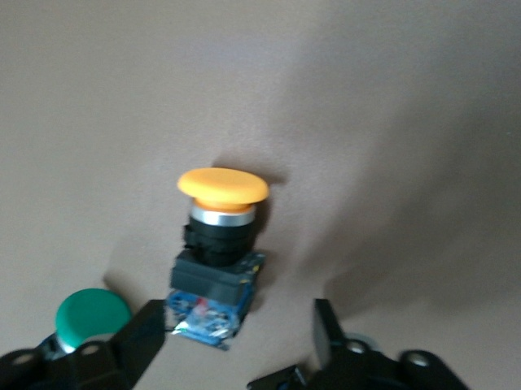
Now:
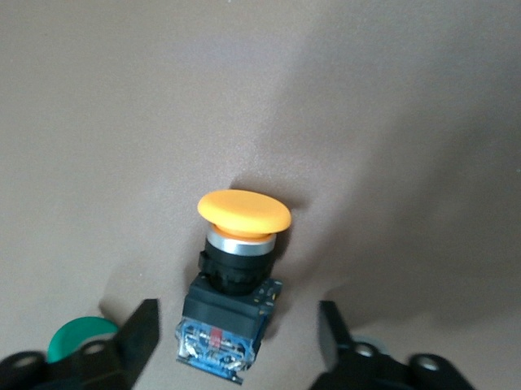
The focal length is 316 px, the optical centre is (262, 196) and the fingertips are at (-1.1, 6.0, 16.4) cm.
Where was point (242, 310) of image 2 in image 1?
[225, 279]
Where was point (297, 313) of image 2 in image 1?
[283, 286]
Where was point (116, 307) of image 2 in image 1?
[119, 279]
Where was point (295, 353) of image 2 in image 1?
[280, 325]
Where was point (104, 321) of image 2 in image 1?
[108, 293]
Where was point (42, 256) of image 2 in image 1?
[47, 231]
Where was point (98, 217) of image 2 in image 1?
[99, 192]
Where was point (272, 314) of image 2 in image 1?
[255, 285]
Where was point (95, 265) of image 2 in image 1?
[99, 238]
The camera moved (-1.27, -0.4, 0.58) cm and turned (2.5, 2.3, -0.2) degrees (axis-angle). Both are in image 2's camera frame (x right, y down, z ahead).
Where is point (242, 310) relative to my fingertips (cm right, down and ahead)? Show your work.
Same point in image 1: (225, 279)
Lens distortion: small
With the camera's turn undone = (225, 279) rotated by (-2.5, -2.3, 0.2) degrees = (211, 294)
Shift in x = 211 - 242 = -31 px
Pixels from centre = 211 - 262 = -51 px
Depth = (focal length * move right - pixels from centre * move ahead) / shift = (316 * (-1.27) - (-51) * 0.58) / (-31) = (-401.32 - (-29.58)) / (-31) = -371.74 / (-31) = 12.0 cm
Right of the camera = (x - centre x) * depth / focal length = (242 - 262) * 12.0 / 316 = -0.8 cm
Down from the camera = (y - centre y) * depth / focal length = (310 - 196) * 12.0 / 316 = 4.3 cm
Offset = (right, down, depth) - fingertips = (-0.8, 4.3, 12.0) - (-1.1, 6.0, 16.4) = (0.3, -1.7, -4.4) cm
Would the fingertips close on that exact spot? no
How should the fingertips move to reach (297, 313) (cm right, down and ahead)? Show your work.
Same point in image 1: (283, 286)
Lens distortion: small
With the camera's turn undone = (283, 286) rotated by (-2.5, -2.3, 0.2) degrees = (270, 301)
Shift in x = 270 - 297 = -27 px
Pixels from centre = 270 - 262 = 8 px
Depth = (focal length * move right - pixels from centre * move ahead) / shift = (316 * (-1.27) - 8 * 0.58) / (-27) = (-401.32 - 4.64) / (-27) = -405.96 / (-27) = 15.0 cm
Right of the camera = (x - centre x) * depth / focal length = (297 - 262) * 15.0 / 316 = 1.7 cm
Down from the camera = (y - centre y) * depth / focal length = (313 - 196) * 15.0 / 316 = 5.6 cm
Offset = (right, down, depth) - fingertips = (1.7, 5.6, 15.0) - (-1.1, 6.0, 16.4) = (2.8, -0.4, -1.4) cm
Would the fingertips close on that exact spot? maybe
